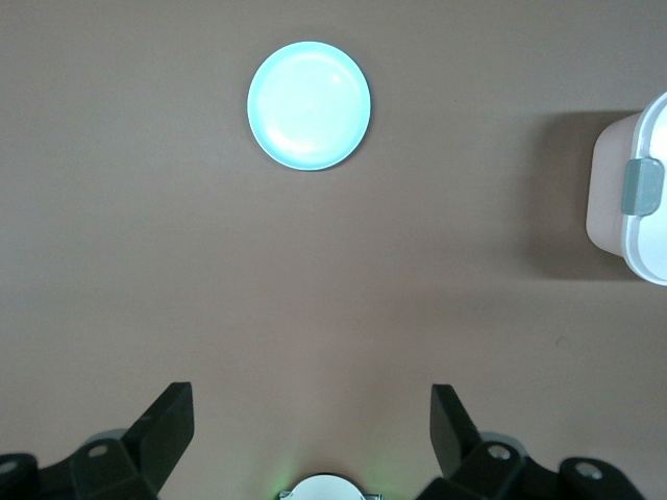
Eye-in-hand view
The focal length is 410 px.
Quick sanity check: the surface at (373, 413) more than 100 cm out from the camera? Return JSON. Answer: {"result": false}
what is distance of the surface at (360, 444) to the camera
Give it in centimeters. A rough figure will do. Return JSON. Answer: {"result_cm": 71}
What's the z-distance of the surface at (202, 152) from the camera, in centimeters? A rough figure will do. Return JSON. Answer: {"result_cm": 64}
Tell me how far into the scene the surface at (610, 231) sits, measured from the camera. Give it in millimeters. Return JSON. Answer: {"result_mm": 547}
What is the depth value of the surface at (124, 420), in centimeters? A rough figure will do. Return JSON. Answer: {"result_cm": 73}
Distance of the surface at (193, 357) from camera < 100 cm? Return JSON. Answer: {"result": true}
